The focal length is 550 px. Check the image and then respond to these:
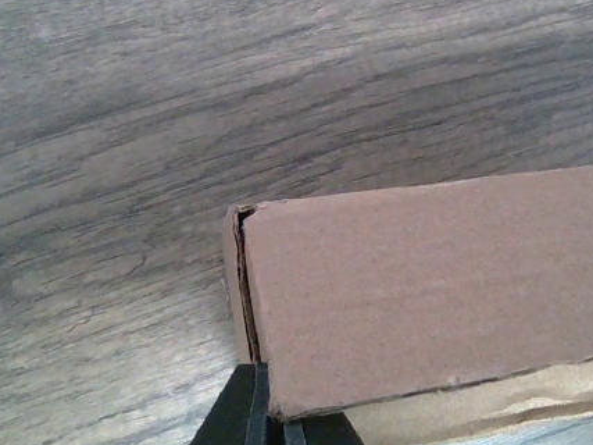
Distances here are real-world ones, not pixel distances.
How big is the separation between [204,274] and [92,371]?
0.051m

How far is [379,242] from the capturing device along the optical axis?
0.100 m

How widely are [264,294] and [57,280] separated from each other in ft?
0.422

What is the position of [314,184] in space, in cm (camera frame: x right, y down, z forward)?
(0.7, -1.4, 20.5)

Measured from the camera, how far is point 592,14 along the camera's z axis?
0.227 meters

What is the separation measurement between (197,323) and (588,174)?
0.132m

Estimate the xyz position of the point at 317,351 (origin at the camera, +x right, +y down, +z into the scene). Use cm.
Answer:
(0.3, 1.9, 8.4)

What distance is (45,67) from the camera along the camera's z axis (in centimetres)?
19.6

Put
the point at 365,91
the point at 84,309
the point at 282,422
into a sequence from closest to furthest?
the point at 282,422, the point at 84,309, the point at 365,91

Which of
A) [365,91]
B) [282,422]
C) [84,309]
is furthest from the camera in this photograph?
[365,91]

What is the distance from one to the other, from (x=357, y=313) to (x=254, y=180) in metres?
0.120

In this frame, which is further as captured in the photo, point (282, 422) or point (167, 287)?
point (167, 287)

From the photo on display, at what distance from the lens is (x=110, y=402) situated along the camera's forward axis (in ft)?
0.621

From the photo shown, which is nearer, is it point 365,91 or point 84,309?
point 84,309

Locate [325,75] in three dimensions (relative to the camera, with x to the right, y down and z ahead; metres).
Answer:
(0.011, -0.057, 0.210)

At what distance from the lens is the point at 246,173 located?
0.664 feet

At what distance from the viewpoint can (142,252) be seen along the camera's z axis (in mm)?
195

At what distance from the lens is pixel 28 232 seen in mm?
190

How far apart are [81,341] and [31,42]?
112 millimetres

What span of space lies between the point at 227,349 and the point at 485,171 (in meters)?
0.120

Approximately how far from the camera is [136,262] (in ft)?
0.638

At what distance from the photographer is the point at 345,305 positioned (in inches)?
3.56
